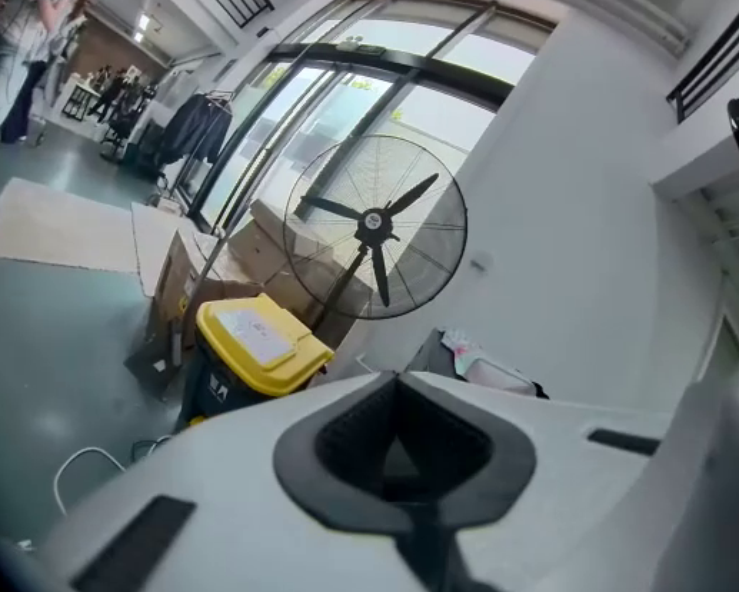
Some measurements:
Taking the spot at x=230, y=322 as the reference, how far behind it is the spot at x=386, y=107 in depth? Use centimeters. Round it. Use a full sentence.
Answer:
Relative to the camera, the spot at x=386, y=107 is deeper than the spot at x=230, y=322 by 87cm.
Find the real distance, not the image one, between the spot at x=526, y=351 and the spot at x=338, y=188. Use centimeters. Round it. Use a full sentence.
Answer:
distance from the spot at x=526, y=351 to the spot at x=338, y=188 is roughly 124cm
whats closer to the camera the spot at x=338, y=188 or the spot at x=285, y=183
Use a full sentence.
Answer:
Of the spot at x=338, y=188 and the spot at x=285, y=183, nearest the camera position is the spot at x=338, y=188.
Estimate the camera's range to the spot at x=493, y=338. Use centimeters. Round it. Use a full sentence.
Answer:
The depth of the spot at x=493, y=338 is 101cm.
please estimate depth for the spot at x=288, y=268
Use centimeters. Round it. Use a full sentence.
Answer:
Seen from the camera, the spot at x=288, y=268 lies at a depth of 121cm.
